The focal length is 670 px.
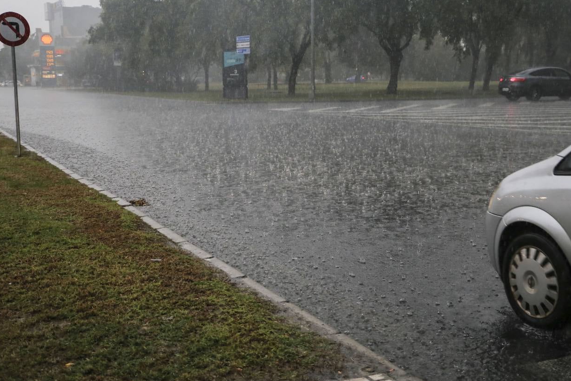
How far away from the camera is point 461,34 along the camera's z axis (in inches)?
1578

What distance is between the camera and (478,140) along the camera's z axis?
48.5ft

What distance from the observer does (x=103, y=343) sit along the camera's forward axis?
3.82m

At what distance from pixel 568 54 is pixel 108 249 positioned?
174 feet

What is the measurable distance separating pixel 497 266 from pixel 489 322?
376 mm

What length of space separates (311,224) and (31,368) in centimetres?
394

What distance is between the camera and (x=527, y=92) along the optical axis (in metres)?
31.3

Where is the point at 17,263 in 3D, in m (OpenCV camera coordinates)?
(-2.14, 0.59, 5.43)

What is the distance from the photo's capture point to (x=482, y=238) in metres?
6.39

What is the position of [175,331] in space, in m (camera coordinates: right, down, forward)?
(-0.65, 0.84, 4.01)

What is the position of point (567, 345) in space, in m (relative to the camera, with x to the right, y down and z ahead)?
(1.65, 0.90, 3.91)

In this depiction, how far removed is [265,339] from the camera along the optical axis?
3.91 meters

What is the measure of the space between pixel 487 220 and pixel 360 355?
1.42m

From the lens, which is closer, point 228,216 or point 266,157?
point 228,216

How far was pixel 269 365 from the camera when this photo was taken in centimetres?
357

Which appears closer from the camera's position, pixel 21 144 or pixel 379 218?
pixel 379 218

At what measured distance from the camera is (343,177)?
33.0 feet

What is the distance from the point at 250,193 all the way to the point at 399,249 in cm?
321

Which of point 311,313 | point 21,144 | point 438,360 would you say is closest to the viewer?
point 438,360

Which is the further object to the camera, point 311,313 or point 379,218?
point 379,218

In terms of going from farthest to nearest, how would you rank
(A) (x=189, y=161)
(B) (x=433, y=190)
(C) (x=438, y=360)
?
(A) (x=189, y=161), (B) (x=433, y=190), (C) (x=438, y=360)

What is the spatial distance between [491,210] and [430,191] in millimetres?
4377

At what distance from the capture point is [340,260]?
227 inches
